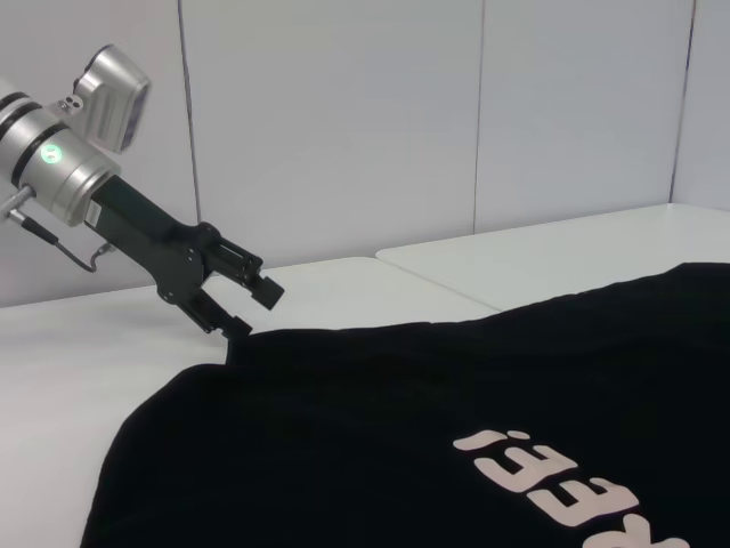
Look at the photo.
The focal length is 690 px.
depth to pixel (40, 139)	51.5 cm.
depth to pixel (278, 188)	82.8 cm.
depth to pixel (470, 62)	91.1 cm.
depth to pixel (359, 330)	59.4 cm.
